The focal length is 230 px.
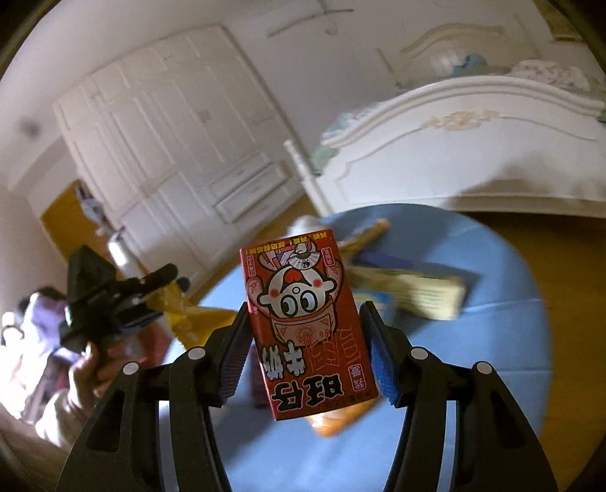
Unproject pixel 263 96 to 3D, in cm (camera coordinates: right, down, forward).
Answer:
(-47.7, -186.2, 230.6)

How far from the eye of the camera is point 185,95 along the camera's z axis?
1.761 meters

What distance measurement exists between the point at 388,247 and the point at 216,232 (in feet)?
6.781

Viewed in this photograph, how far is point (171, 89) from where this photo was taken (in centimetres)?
165.6

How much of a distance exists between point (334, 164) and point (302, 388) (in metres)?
1.225

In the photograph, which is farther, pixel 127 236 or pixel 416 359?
pixel 127 236

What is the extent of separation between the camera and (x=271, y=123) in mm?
2415

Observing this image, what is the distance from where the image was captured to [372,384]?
0.288 ft

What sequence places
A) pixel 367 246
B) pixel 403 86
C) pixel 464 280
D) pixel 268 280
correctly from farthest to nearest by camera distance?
1. pixel 403 86
2. pixel 367 246
3. pixel 464 280
4. pixel 268 280

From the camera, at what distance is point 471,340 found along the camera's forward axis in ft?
0.523

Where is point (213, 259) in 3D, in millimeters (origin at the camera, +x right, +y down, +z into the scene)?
(-867, 62, 2146)

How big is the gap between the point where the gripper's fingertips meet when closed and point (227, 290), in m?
0.379

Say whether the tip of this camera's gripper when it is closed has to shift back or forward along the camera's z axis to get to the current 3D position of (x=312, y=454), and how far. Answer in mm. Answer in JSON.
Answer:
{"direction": "forward", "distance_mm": 24}

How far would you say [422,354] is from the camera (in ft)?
0.226

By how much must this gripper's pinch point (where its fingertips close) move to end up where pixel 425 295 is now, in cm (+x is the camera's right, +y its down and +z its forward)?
(11.9, 0.5, 7.8)

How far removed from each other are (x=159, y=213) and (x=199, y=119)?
1015 mm

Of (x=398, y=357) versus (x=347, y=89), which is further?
(x=347, y=89)

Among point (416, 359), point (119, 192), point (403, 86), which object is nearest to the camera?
point (416, 359)

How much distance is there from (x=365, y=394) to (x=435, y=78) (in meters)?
2.988

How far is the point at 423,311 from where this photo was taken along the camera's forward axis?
209mm

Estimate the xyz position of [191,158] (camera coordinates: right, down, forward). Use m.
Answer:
(-1.063, -0.904, 1.915)

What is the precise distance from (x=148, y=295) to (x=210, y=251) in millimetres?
2049

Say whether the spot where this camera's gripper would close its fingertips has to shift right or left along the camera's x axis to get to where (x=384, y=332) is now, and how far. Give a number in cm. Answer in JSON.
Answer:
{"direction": "right", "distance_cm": 3.1}

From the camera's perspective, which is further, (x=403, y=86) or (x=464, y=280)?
(x=403, y=86)

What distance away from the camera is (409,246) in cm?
29.9

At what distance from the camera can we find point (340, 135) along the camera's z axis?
101.5cm

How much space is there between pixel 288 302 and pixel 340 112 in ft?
9.883
